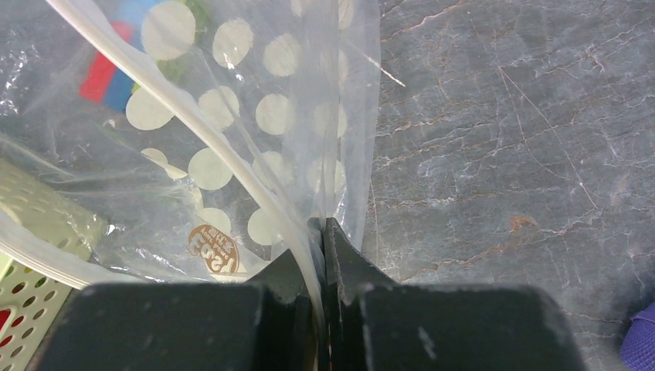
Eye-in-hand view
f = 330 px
lens-to-surface at (x=427, y=161) distance (centimetres):
25
viewer distance to the surface at (x=614, y=261) (centimetres):
24
the surface at (x=437, y=70) range from camera (centimetres):
26
